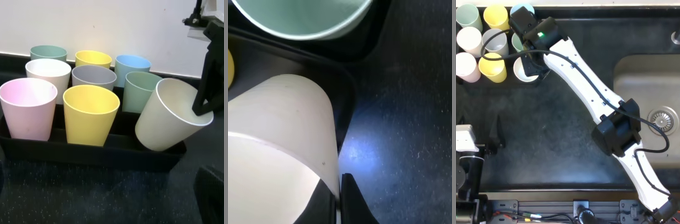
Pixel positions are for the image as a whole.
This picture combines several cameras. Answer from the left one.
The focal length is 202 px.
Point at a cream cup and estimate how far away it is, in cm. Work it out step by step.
Pixel: (167, 118)
Edges: (151, 93), (185, 138)
Apparent span = √((185 − 151)² + (138 − 93)²) = 56 px
Physical span ≈ 7.0 cm
Distance from the camera = focal length × physical span / apparent span = 202 × 7.0 / 56 = 25.2 cm
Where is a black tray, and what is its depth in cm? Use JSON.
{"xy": [79, 154], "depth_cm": 27.3}
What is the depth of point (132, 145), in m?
0.332
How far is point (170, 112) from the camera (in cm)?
22.9
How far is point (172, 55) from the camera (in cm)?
45.9
